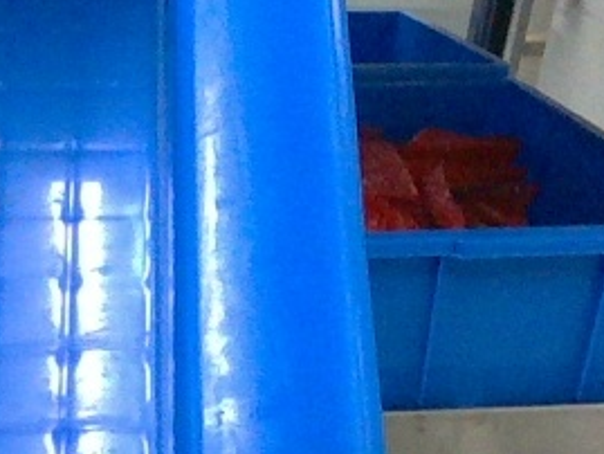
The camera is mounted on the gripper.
From where the picture was taken, the spot at pixel x=284, y=160 is about nine centimetres away.
The estimated depth of the spot at pixel x=452, y=284 from the camera is seventy-four centimetres.
Seen from the camera, the spot at pixel x=131, y=205 lies at a depth of twenty-five centimetres.
Of the spot at pixel x=328, y=297 and the spot at pixel x=140, y=241, the one in front from the camera's view is the spot at pixel x=328, y=297.
The direct distance between the spot at pixel x=452, y=284 and the spot at pixel x=131, y=205 works out to fifty-two centimetres.
From where the picture was taken, the spot at pixel x=214, y=423 is about eight centimetres away.
The spot at pixel x=223, y=295 lies at roughly eight centimetres from the camera.
